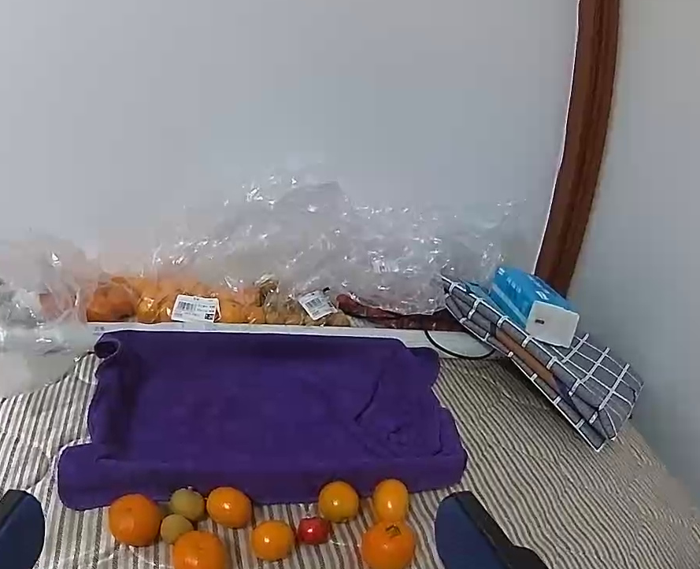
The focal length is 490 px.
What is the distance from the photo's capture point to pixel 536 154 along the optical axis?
802mm

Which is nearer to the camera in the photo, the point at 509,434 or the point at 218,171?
the point at 509,434

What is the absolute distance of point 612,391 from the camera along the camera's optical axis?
0.61 metres

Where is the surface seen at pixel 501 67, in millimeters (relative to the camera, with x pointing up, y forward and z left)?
(357, 714, -261)

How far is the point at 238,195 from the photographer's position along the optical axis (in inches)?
25.92

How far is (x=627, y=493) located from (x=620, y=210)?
473 mm

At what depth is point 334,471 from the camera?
379 millimetres

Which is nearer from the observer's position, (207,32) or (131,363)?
(131,363)

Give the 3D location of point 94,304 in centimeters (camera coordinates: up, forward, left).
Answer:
(-1.8, 54.7, 31.8)

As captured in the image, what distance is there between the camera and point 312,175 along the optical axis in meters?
0.69

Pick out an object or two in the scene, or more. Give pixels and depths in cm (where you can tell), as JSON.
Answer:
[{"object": "purple towel-lined tray", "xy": [265, 419], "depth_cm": 46.3}, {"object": "small red fruit", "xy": [312, 530], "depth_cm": 33.9}, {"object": "blue tissue box", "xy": [533, 301], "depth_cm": 65.2}, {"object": "folded checked cloth", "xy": [557, 356]}]

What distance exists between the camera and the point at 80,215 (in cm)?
58.9

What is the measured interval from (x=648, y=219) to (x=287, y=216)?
58.1cm

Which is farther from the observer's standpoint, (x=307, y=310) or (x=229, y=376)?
(x=307, y=310)

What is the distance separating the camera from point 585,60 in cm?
72.4

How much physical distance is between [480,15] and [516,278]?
0.42m

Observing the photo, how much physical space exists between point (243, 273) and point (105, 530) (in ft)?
1.32

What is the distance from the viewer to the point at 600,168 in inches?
30.64
